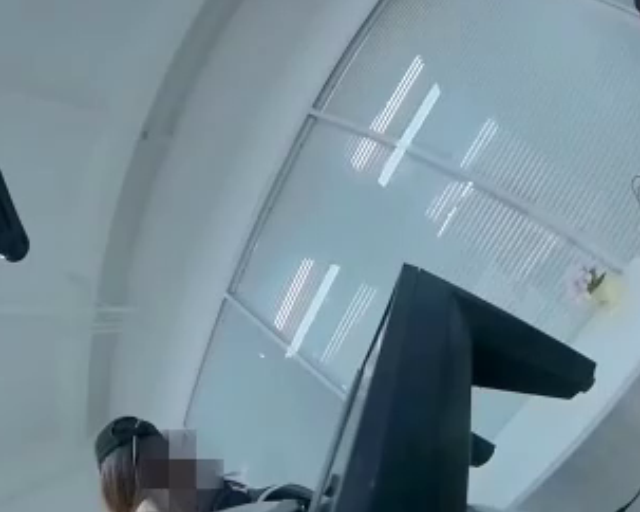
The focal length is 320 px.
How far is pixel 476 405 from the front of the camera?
1.028 metres

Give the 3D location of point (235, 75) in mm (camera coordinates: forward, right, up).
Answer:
(2054, -547, 1173)

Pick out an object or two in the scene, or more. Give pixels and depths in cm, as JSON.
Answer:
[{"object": "telephone", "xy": [402, 453], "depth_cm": 7.6}]

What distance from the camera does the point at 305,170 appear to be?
1672 mm

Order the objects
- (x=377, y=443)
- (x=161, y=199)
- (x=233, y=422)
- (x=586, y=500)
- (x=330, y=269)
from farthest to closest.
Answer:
(x=161, y=199) → (x=233, y=422) → (x=330, y=269) → (x=586, y=500) → (x=377, y=443)

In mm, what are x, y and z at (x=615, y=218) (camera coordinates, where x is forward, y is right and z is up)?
(876, 1007, 199)

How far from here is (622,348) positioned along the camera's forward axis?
487mm

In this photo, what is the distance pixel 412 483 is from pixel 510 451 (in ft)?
3.192

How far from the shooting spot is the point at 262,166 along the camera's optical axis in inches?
70.24

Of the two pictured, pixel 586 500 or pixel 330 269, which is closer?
pixel 586 500

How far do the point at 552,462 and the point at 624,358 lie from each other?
0.258 m

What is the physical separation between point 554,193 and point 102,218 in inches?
100.06

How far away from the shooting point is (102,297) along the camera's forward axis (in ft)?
7.776

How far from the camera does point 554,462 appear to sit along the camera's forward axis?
0.427 metres

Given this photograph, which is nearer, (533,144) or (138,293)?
(533,144)

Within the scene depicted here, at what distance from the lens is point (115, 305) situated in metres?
2.452

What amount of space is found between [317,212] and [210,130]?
106.3cm

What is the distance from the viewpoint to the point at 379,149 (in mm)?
1462
